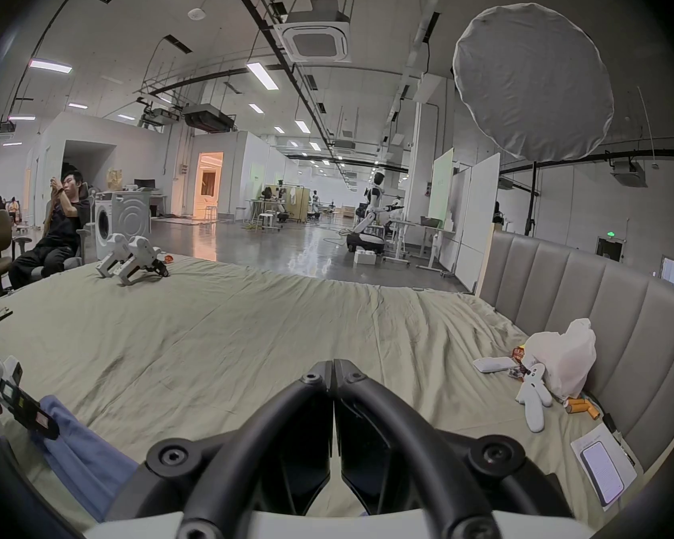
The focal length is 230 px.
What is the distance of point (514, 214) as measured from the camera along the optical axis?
6.437 m

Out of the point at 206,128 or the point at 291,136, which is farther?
the point at 291,136

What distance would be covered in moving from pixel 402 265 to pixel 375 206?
1148 mm

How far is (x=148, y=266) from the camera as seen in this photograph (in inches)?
28.57

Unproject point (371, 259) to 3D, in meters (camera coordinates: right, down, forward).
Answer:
(0.536, -0.150, 3.469)

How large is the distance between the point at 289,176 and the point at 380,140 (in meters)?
3.312

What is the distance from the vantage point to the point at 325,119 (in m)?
6.724

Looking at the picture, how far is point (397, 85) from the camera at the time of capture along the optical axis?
15.586ft

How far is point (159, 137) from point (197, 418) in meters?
8.604

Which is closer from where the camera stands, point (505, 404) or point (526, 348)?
point (505, 404)

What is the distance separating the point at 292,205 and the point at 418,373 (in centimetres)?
686.6

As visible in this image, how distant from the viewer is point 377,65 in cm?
417.9

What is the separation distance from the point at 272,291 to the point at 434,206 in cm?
388.4

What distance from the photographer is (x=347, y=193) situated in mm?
6917

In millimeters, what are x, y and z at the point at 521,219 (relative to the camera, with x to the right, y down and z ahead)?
(6602, -1742, 6279)

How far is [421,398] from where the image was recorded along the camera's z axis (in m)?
0.384

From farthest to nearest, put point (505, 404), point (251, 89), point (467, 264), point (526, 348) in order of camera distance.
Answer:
1. point (251, 89)
2. point (467, 264)
3. point (526, 348)
4. point (505, 404)

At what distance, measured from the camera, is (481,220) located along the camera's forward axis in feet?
7.980

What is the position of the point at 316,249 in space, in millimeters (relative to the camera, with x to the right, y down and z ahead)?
(-386, -366, 4189)

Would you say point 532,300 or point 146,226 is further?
point 146,226

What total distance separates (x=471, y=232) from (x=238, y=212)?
20.159 feet

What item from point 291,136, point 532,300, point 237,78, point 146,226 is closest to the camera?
point 532,300

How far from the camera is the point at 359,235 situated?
405.3 centimetres
